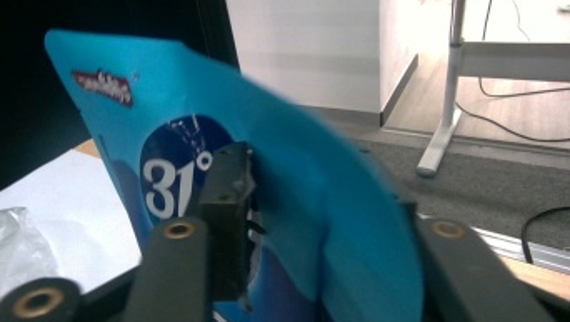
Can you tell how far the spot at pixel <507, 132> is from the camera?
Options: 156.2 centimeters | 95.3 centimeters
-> 156.2 centimeters
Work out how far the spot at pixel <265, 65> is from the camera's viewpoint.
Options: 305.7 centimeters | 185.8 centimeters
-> 185.8 centimeters
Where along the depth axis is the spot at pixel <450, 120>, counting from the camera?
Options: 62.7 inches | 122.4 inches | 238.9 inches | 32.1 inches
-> 62.7 inches
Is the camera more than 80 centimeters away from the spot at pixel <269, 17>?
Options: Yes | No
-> Yes
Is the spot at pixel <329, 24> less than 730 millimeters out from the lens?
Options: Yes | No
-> No
